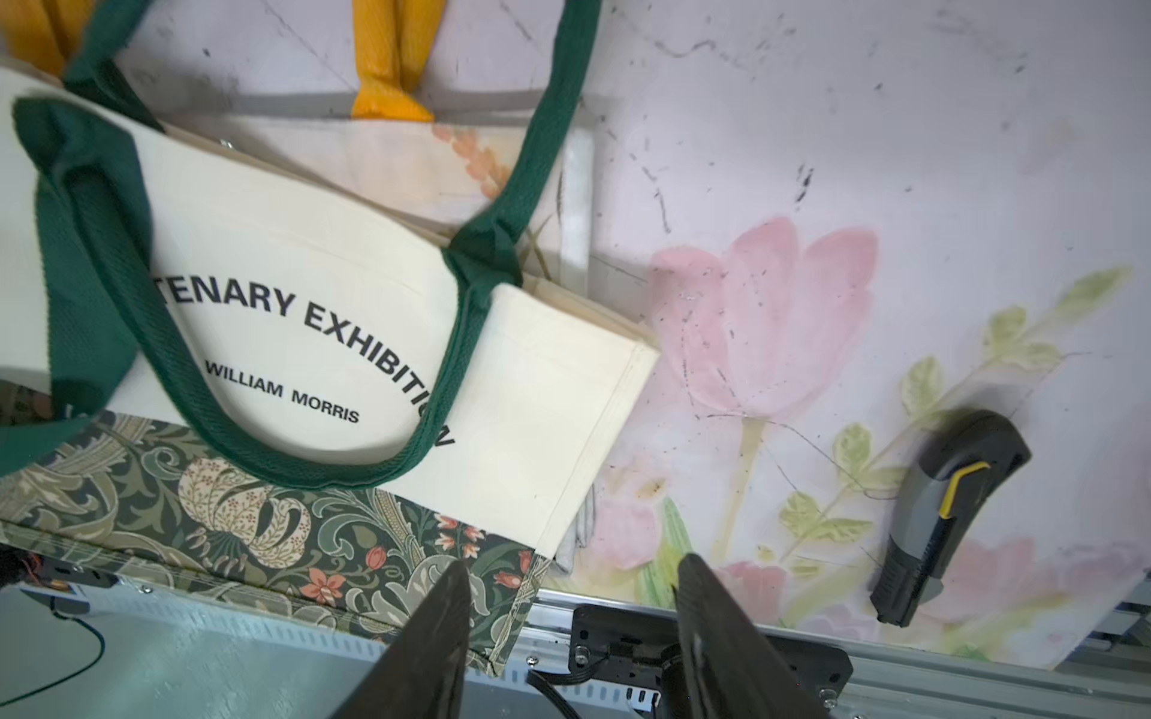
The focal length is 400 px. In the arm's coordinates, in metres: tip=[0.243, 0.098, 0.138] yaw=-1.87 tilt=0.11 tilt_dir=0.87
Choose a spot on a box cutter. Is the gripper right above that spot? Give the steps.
Box cutter: pixel (940, 504)
Going straight down, the gripper lands at: (595, 379)
Error right in the picture ≈ 0.177 m
Error up in the picture ≈ -0.065 m
Picture right, in the arm's axes = (cos(yaw), sin(yaw)) = (cos(-1.87), sin(-1.87)) = (-0.295, -0.956)
Picture up, in the arm's axes = (-sin(yaw), cos(yaw)) = (0.956, -0.295)
Move = error right × picture right + error up × picture up = 0.177 × (-0.295, -0.956) + (-0.065) × (0.956, -0.295) = (-0.114, -0.150) m
Target = tip + move = (0.243, 0.098) + (-0.114, -0.150) = (0.129, -0.052) m
Distance to move = √((-0.114)² + (-0.150)²) = 0.188 m
Lined up (within 0.02 m)? 0.188 ≥ 0.02, so no
